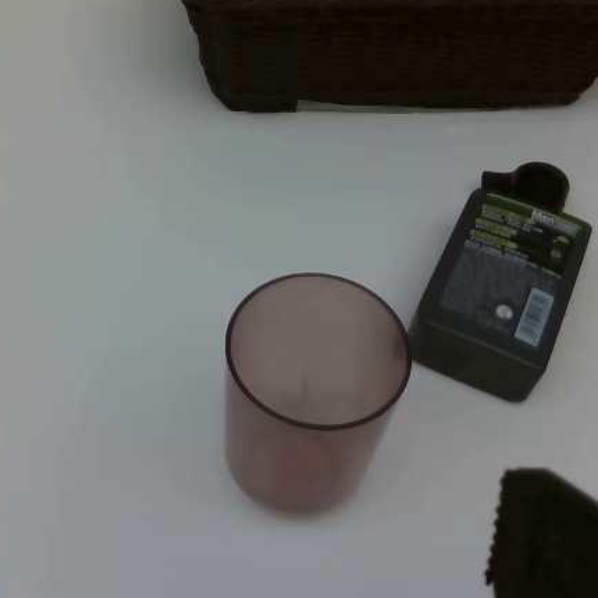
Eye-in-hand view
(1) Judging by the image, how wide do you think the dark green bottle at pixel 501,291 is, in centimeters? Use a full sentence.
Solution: The breadth of the dark green bottle at pixel 501,291 is about 6.1 cm.
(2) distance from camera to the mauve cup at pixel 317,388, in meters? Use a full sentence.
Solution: The mauve cup at pixel 317,388 appears at a camera distance of 0.365 m.
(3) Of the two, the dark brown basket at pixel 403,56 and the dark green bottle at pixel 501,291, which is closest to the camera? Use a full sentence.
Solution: In the depth comparison of the dark brown basket at pixel 403,56 and the dark green bottle at pixel 501,291, the closer one is the dark green bottle.
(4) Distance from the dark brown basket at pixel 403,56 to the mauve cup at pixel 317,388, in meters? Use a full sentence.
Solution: The real-world distance between the mauve cup at pixel 317,388 and the dark brown basket at pixel 403,56 is approximately 0.209 m.
